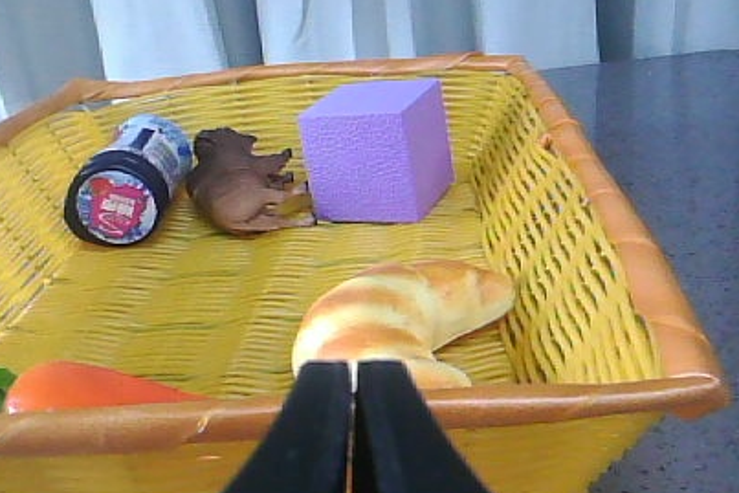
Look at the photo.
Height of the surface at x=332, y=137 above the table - 5.4 cm
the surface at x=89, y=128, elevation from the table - 4.8 cm
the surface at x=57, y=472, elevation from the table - 6.5 cm
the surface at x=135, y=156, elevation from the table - 5.5 cm
